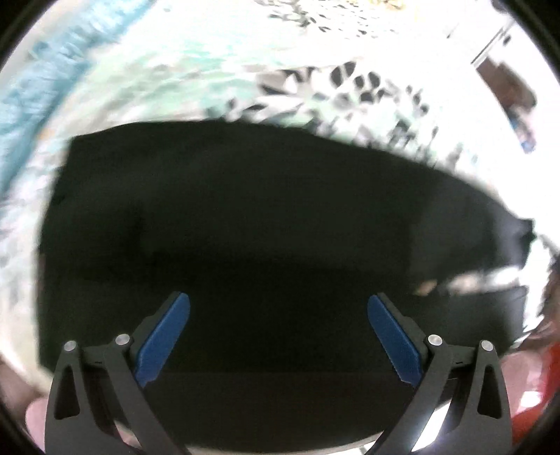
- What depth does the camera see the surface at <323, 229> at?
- That's 7.2 in.
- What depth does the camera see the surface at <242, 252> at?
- That's 6.7 in.
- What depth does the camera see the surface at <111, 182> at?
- That's 6.1 in.
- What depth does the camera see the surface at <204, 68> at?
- That's 9.2 in.
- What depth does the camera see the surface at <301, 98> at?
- That's 9.8 in.
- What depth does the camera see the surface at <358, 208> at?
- That's 7.7 in.
